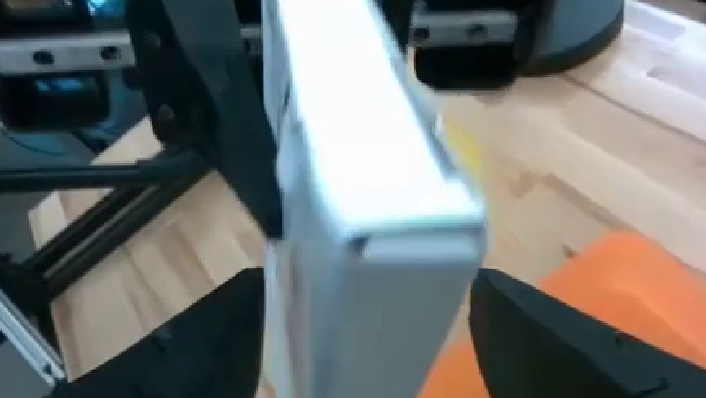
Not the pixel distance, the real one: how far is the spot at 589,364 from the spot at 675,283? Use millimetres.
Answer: Just about 382 mm.
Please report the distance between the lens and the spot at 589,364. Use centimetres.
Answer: About 7 cm.
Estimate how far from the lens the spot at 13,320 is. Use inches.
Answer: Looks like 21 in.
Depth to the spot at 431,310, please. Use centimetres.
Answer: The spot at 431,310 sits about 6 cm away.
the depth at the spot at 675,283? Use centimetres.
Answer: I'd say 39 cm.
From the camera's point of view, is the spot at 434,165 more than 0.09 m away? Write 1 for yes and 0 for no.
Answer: 0
